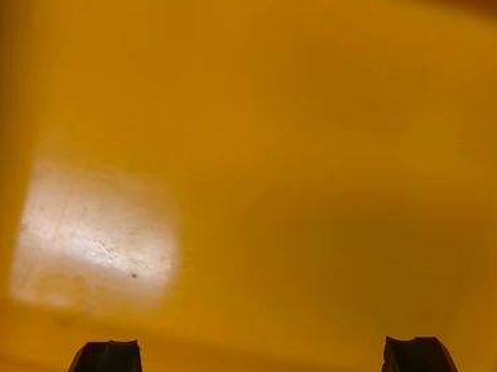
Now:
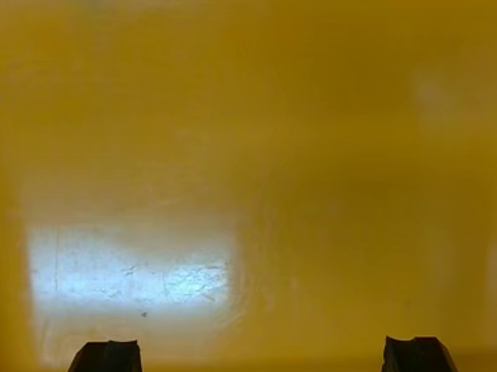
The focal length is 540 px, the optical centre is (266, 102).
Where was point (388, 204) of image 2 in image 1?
[395, 229]
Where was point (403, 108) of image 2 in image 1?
[436, 144]
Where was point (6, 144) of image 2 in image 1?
[53, 78]
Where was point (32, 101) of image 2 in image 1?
[92, 44]
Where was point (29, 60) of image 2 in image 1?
[102, 5]
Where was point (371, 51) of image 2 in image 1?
[424, 84]
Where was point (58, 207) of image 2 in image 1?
[84, 151]
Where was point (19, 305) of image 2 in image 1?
[15, 236]
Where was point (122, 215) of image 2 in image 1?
[144, 175]
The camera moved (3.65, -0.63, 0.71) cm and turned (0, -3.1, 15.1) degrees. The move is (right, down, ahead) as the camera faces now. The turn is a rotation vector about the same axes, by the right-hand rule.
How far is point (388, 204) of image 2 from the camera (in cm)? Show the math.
In image 1: (395, 229)
Lens distortion: small
With the camera's turn undone = (395, 229) rotated by (0, 3.1, -15.1) degrees = (455, 189)
Disparity in x = 455 - 388 = 67 px
Pixels from centre = 455 - 266 = 189 px
Depth = (focal length * move right - pixels from centre * move ahead) / disparity = (540 * 3.65 - 189 * 0.71) / 67 = (1971 - 134.19) / 67 = 1836.81 / 67 = 27.4 cm
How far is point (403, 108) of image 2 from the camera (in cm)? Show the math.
In image 1: (436, 144)
Lens distortion: small
With the camera's turn undone = (436, 144) rotated by (0, 3.1, -15.1) degrees = (474, 94)
Disparity in x = 474 - 403 = 71 px
Pixels from centre = 474 - 266 = 208 px
Depth = (focal length * move right - pixels from centre * move ahead) / disparity = (540 * 3.65 - 208 * 0.71) / 71 = (1971 - 147.68) / 71 = 1823.32 / 71 = 25.7 cm
